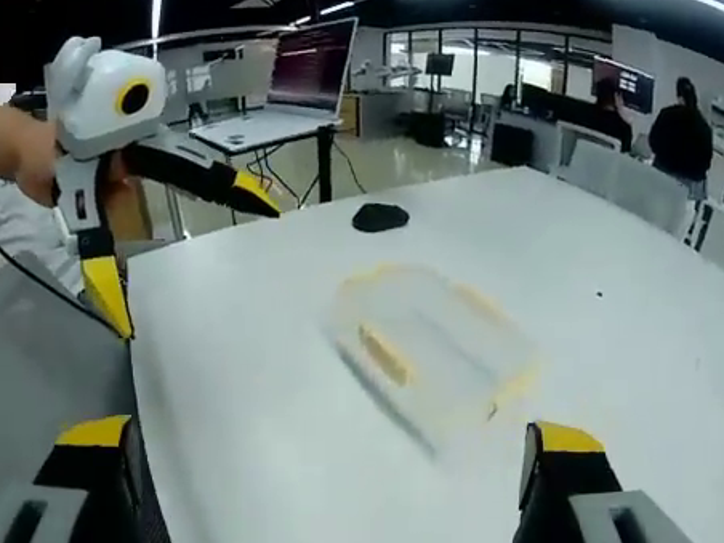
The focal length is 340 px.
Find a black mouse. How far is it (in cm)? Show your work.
Position in the image: (375, 218)
Edges: (354, 217), (409, 217)
Size in the image = 409 - 354 = 55 px
Actual size ≈ 9.7 cm
Distance = focal length * actual size / size in the image = 340 * 9.7 / 55 = 60.0 cm
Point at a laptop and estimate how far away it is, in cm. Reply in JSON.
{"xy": [311, 58], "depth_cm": 71.2}
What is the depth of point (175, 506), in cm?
18.8
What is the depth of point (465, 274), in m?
0.449
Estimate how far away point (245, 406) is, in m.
0.279
